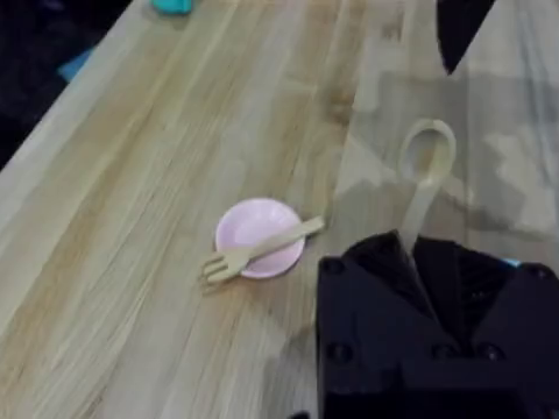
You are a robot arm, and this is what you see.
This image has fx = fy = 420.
Query: Camera-to-point at x=253, y=338 range?
Result: approximately 34.2 cm
Query: How much more remote from the camera is the point at x=1, y=106 than the wooden fork at x=260, y=249?
Result: approximately 125.1 cm
Query: How far into the scene is the point at x=323, y=59, counting from the camera?
Result: approximately 53.6 cm
Query: Quick check: how far is the wooden fork at x=260, y=249 from the point at x=30, y=69?
Result: approximately 176.6 cm
